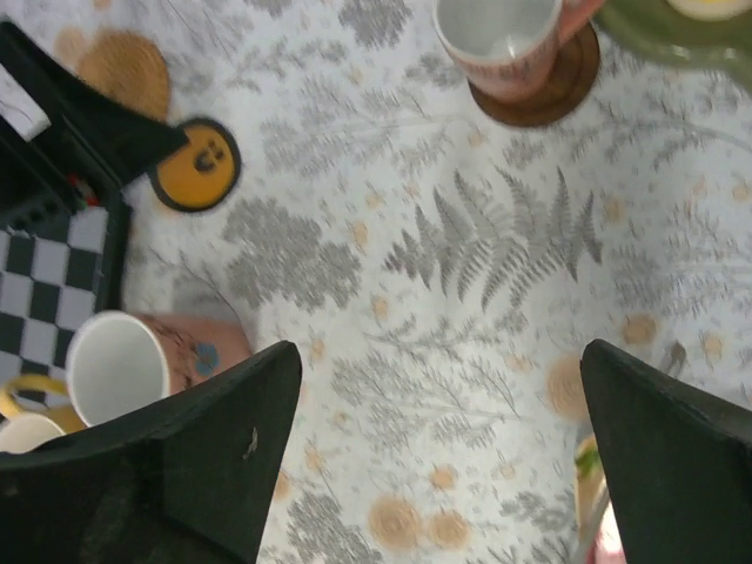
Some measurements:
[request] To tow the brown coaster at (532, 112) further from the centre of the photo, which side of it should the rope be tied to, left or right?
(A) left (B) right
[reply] B
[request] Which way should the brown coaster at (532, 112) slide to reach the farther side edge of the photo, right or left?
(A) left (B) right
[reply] A
